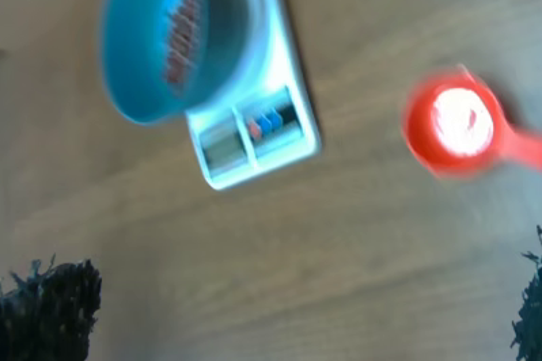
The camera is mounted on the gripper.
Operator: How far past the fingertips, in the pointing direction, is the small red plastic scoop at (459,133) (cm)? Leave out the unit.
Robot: 19.3
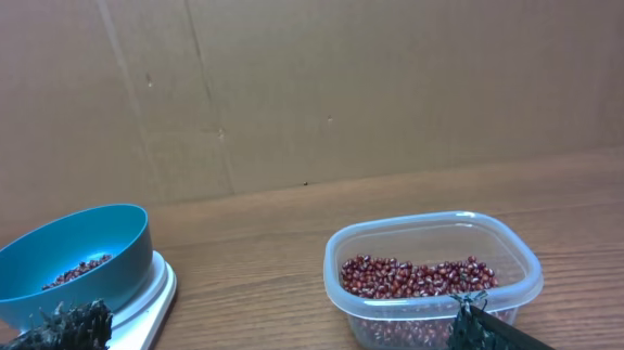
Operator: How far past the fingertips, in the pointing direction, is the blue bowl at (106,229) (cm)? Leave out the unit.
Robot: 30.7
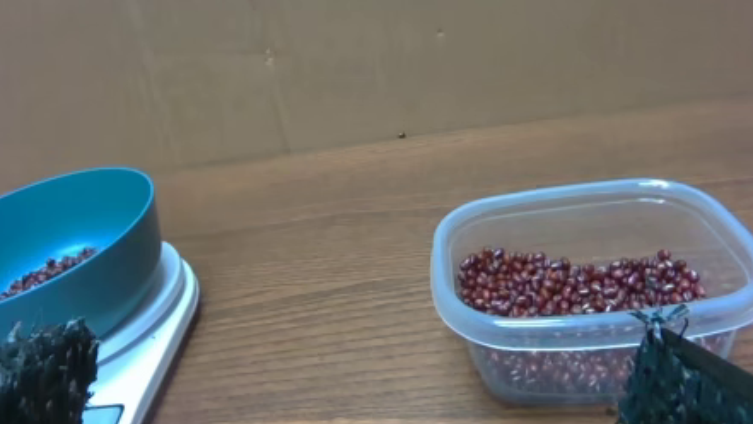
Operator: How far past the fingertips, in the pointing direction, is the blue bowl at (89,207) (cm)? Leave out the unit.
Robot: 30.7
